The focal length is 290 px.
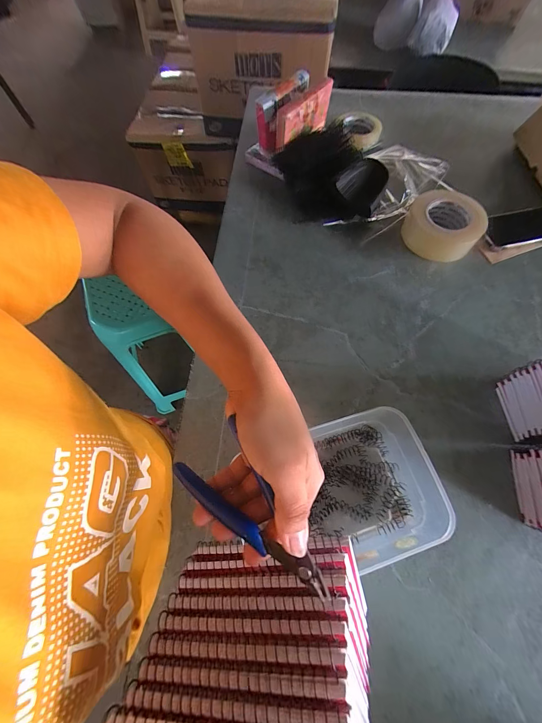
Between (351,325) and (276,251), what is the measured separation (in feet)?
0.70

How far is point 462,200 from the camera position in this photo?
0.57 meters

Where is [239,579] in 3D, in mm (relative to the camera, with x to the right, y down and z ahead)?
(-24, 163, 218)

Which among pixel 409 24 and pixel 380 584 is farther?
pixel 409 24

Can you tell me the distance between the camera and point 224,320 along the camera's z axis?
0.22m

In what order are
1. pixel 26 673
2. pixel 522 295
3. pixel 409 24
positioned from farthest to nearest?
pixel 409 24, pixel 522 295, pixel 26 673

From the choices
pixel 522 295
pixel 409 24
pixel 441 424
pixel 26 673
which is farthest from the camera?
pixel 409 24

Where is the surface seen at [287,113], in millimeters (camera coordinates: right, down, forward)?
(35, -513, 604)

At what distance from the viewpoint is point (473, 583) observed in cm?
36.0

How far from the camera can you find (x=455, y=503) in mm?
395

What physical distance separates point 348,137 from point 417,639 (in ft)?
2.92

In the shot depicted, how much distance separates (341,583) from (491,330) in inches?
19.73

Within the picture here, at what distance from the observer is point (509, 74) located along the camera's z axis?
1.20 m

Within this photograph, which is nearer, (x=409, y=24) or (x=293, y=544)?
(x=293, y=544)

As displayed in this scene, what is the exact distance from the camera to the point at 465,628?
1.124 ft

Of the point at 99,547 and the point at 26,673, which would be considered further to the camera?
the point at 99,547

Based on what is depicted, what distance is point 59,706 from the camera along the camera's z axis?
161 mm

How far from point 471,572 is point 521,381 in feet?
0.87

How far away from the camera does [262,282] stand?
22.04 inches

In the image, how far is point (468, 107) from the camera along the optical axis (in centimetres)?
79.5

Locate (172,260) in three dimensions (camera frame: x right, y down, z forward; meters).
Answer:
(-0.078, -0.081, 0.233)

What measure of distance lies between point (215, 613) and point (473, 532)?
0.35m

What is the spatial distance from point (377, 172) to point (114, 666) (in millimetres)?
793
